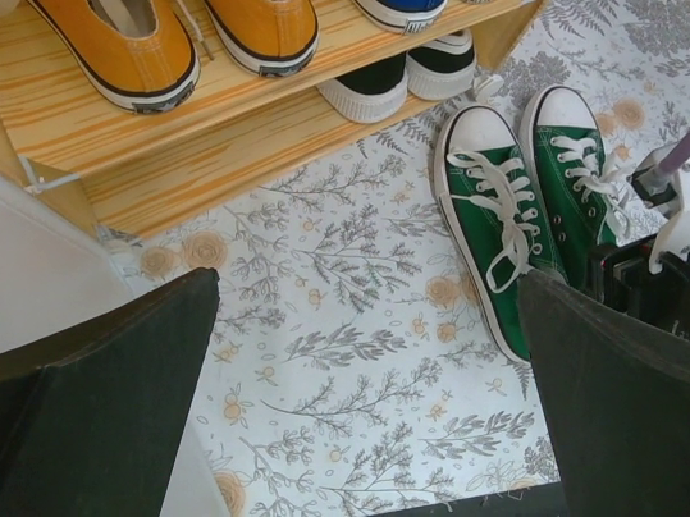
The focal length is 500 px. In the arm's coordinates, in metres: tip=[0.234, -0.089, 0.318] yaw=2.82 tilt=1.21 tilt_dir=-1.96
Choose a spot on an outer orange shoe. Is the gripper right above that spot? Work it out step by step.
Outer orange shoe: pixel (260, 8)
Where the gripper would land: (307, 350)
Offset right in the picture ≈ -0.048 m
Offset up in the picture ≈ 0.176 m
Picture right, in the arm's axes = (cos(yaw), sin(yaw)) = (cos(2.82), sin(2.82)) = (-0.949, 0.316)
Picture up, in the arm's axes = (-sin(yaw), cos(yaw)) = (-0.316, -0.949)
Move = offset right × picture right + offset up × picture up = -0.048 × (-0.949, 0.316) + 0.176 × (-0.316, -0.949) = (-0.010, -0.182) m
Goal = tip + move = (0.234, -0.089) + (-0.010, -0.182) = (0.224, -0.271) m
Length of the move = √((-0.010)² + (-0.182)²) = 0.182 m
Lined up (within 0.02 m)? 0.182 ≥ 0.02, so no
